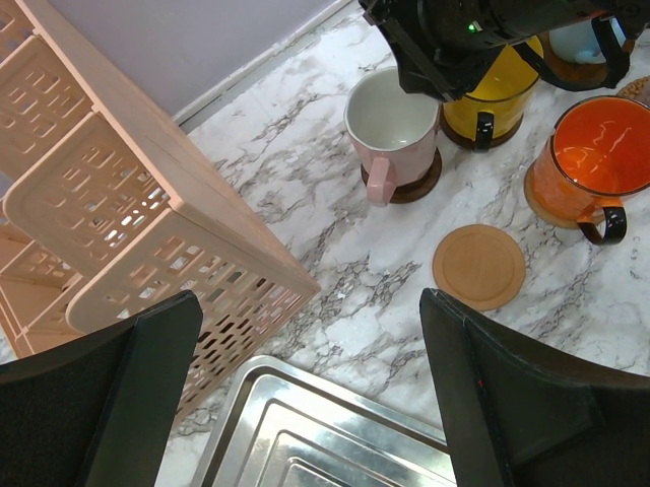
Tell me whether the light blue cup at pixel (x=574, y=43) or the pink cup at pixel (x=389, y=122) is closer to the end effector's fingertips.
A. the pink cup
B. the light blue cup
-> A
What's the distance between the gripper's fingertips and the orange cup at pixel (x=592, y=164)?
A. 15 inches
B. 1 inch
C. 3 inches
D. 7 inches
-> A
What's the sideways correction so the jaws line up with the tan coaster at pixel (x=479, y=263)?
A. right 6 inches
B. left 6 inches
-> A
Would the tan coaster at pixel (x=479, y=263) remain out ahead of the end effector after it moves 11 inches forward?
A. Yes
B. No
-> B
